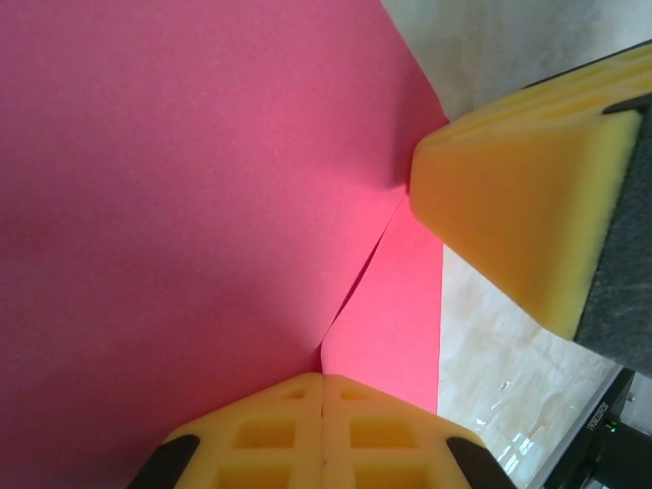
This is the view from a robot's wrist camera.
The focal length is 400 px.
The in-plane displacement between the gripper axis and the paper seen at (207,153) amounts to 18 mm to the left and 58 mm up.
